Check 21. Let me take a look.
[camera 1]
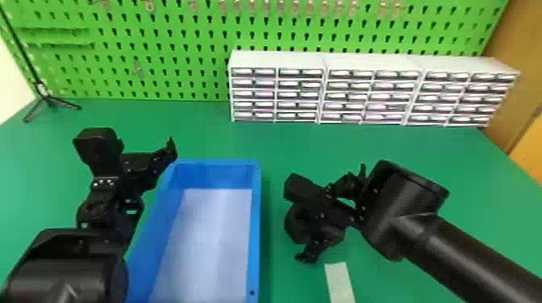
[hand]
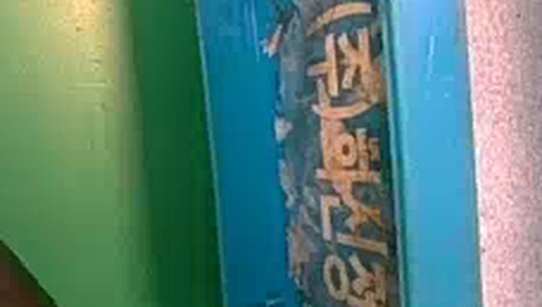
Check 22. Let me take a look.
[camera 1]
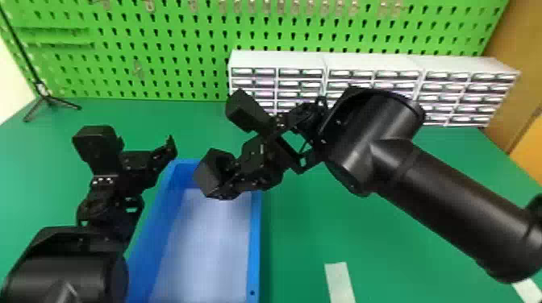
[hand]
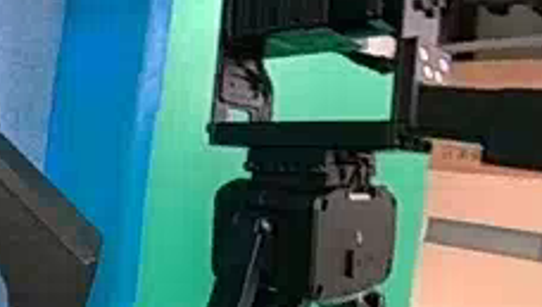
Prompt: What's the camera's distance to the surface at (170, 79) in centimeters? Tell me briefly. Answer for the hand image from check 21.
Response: 19.0 cm from the camera.

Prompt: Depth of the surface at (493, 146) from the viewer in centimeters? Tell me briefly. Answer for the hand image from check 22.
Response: Around 19.2 cm.

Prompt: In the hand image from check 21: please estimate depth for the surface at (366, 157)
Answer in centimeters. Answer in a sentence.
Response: I'd say 14.5 cm.

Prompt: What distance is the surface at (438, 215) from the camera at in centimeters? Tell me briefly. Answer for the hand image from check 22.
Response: Roughly 248.0 cm.

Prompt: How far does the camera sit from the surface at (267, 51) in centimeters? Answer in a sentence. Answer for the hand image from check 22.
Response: The camera is 27.4 cm from the surface at (267, 51).

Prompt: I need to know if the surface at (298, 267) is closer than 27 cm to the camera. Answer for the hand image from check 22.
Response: Yep

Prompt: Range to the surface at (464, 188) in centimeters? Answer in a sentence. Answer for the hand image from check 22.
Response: The depth is 243.9 cm.

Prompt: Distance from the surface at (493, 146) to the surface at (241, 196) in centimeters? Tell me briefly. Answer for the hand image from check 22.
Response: About 10.2 cm, straight-line.

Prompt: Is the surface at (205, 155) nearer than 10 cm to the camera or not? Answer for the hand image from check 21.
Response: Nope

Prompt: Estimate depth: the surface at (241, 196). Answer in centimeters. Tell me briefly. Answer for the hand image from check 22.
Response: Roughly 23.3 cm from the viewpoint.

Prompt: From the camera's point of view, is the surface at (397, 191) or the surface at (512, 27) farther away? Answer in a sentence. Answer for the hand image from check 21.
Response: I'd go with the surface at (512, 27).

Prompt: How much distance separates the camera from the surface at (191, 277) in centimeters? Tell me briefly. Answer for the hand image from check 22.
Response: Around 50.9 cm.

